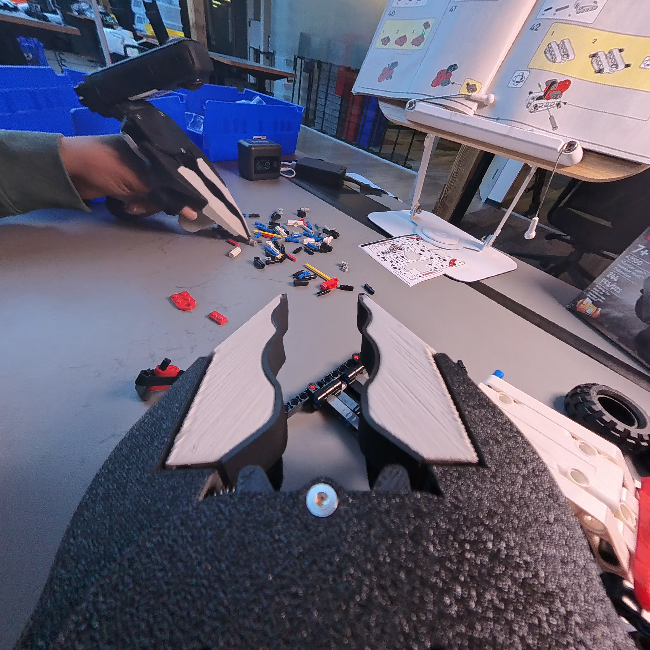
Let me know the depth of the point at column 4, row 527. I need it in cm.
~12.9cm
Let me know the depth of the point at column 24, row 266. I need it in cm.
~25.6cm
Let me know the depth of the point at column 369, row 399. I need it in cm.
~7.7cm
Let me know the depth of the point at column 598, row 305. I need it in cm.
~33.7cm
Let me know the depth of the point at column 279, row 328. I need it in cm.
~11.5cm
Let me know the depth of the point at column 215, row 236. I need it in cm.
~35.6cm
